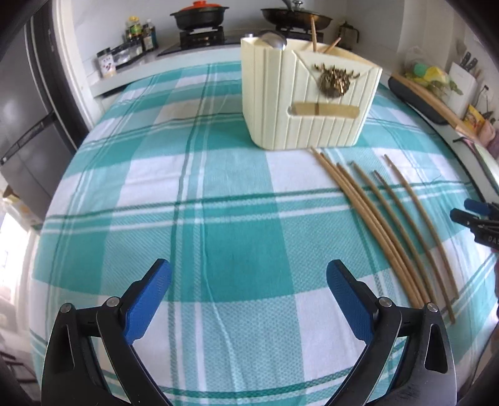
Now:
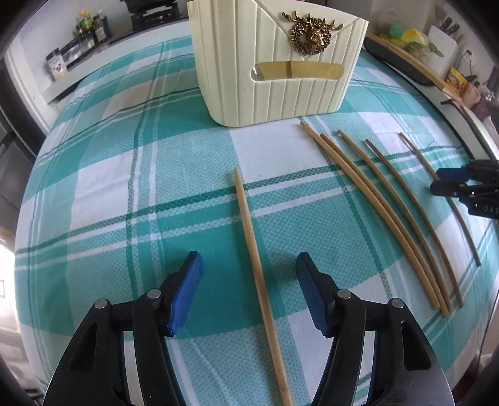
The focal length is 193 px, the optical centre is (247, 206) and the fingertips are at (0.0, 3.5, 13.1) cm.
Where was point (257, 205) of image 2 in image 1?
[281, 209]
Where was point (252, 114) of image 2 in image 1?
[285, 141]
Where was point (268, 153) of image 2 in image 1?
[294, 173]
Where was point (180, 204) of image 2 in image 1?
[222, 200]
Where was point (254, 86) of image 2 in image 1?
[288, 120]
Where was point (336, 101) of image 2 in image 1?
[352, 137]
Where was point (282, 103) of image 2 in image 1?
[309, 135]
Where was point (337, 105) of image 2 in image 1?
[353, 141]
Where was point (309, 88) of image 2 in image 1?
[331, 124]
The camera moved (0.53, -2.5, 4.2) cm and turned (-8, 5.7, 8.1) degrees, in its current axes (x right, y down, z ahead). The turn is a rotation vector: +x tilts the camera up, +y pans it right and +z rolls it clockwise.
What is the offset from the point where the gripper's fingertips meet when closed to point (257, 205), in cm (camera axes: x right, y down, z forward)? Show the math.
Match in image 1: (281, 209)
Lens distortion: small
Corrected for the turn = (281, 209) rotated by (8, -5.7, -8.1) degrees = (260, 179)
Shift in y = 179 - 205 = -26 px
Pixels from centre = 179 - 206 = -27 px
Depth = (focal length · move down - pixels from centre · move ahead) / shift = (193 · (-2.5) - (-27) · 4.2) / (-26) = (-482.5 - (-113.4)) / (-26) = -369.1 / (-26) = 14.2 cm
Right of the camera = (x - centre x) · depth / focal length = (257 - 247) · 14.2 / 193 = 0.7 cm
Down from the camera = (y - centre y) · depth / focal length = (205 - 206) · 14.2 / 193 = -0.1 cm
From the fingertips = (right, down, depth) - fingertips = (0.7, -0.1, 14.2) - (0.0, 3.5, 13.1) = (0.7, -3.6, 1.1) cm
Would the fingertips close on that exact spot? no
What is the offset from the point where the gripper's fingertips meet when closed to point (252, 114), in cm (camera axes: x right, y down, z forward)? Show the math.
Match in image 1: (285, 141)
Lens distortion: small
Corrected for the turn = (285, 141) rotated by (8, -5.7, -8.1) degrees = (255, 107)
Shift in y = 107 - 114 = -7 px, too small to triangulate
Depth by eye ≈ 16.4 cm
Right of the camera ≈ 0.5 cm
Down from the camera ≈ -8.5 cm
From the fingertips = (right, down, depth) - fingertips = (0.5, -8.5, 16.4) - (0.0, 3.5, 13.1) = (0.5, -12.0, 3.3) cm
Would the fingertips close on that exact spot? no
